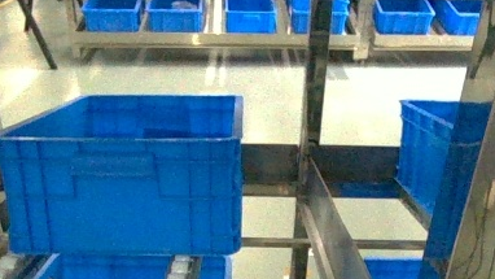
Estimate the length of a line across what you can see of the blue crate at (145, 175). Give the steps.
Real span ≈ 30.6 cm
Endpoints: (3, 175), (241, 175)
Span in the image = 241 - 3 = 238 px
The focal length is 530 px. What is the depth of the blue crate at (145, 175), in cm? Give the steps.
Depth = focal length × real span / span in the image = 530 × 30.6 / 238 = 68.1 cm
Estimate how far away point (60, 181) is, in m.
0.669
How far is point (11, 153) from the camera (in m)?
0.654
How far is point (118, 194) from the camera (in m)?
0.674
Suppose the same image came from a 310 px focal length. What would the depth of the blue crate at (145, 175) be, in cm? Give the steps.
Depth = focal length × real span / span in the image = 310 × 30.6 / 238 = 39.9 cm
